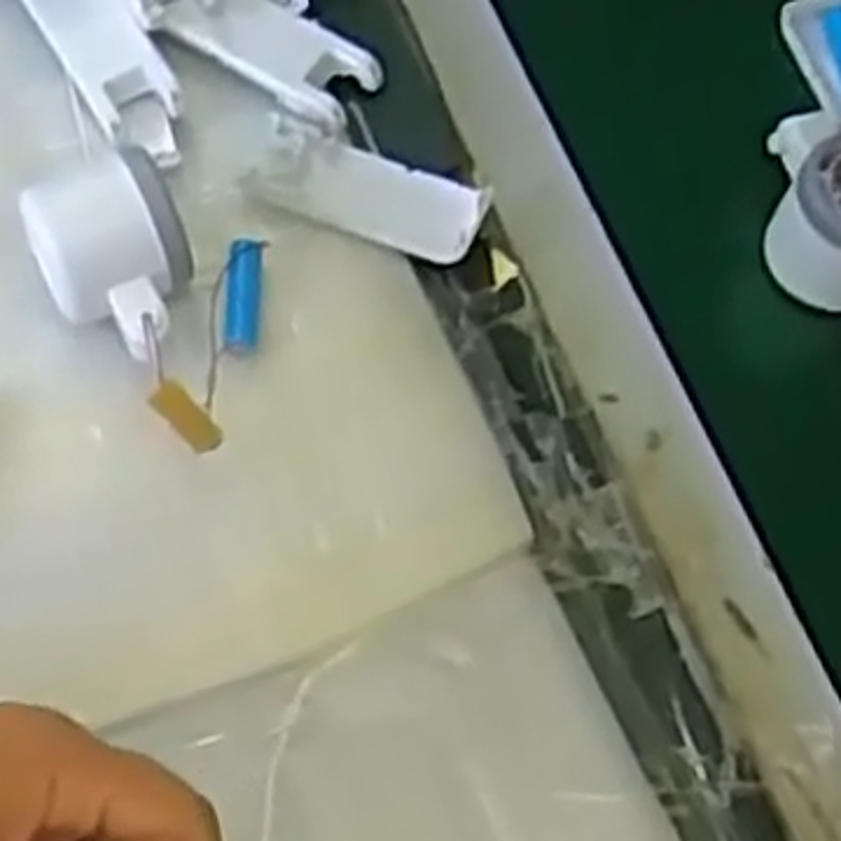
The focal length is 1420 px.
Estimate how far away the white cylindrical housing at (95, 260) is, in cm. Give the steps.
Endpoints: (60, 173), (146, 359)
Real size ≈ 8.2 cm
Size in the image = √((146 − 60)² + (359 − 173)²) = 205 px
Depth = focal length × real size ÷ size in the image = 1420 × 8.2 ÷ 205 = 56.8 cm
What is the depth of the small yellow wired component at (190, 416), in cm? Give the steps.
Endpoints: (156, 387), (217, 448)
Real size ≈ 3.3 cm
Size in the image = √((217 − 156)² + (448 − 387)²) = 86 px
Depth = focal length × real size ÷ size in the image = 1420 × 3.3 ÷ 86 = 54.5 cm
